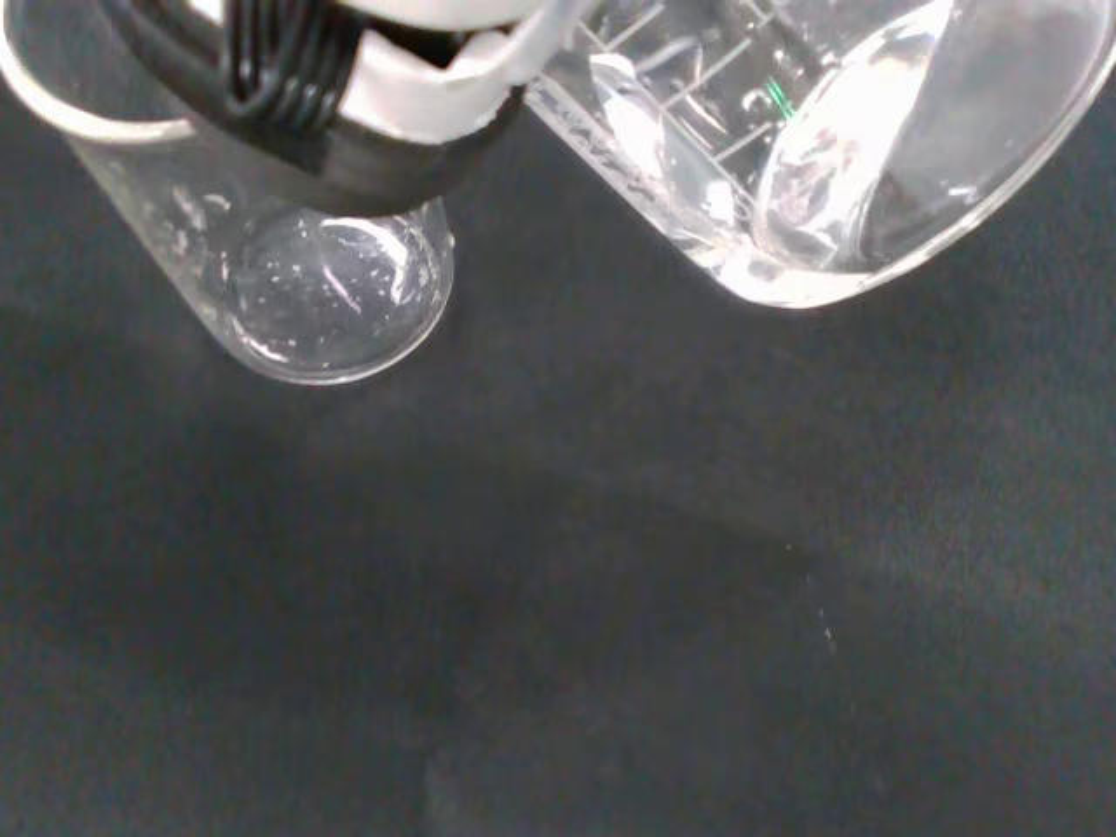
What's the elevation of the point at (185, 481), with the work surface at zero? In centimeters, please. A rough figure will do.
approx. 0 centimetres
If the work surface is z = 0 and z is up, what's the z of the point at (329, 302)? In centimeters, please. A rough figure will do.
approx. 2 centimetres
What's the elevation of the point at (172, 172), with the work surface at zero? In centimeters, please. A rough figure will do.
approx. 8 centimetres
